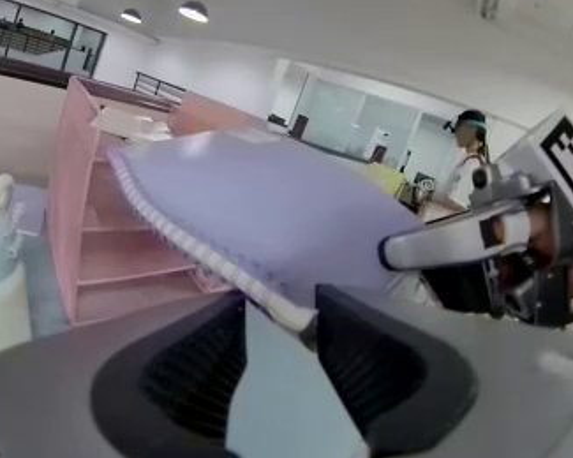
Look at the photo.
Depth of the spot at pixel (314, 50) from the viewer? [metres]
3.50

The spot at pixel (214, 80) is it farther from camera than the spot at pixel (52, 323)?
yes

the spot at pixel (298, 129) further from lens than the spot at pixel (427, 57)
yes

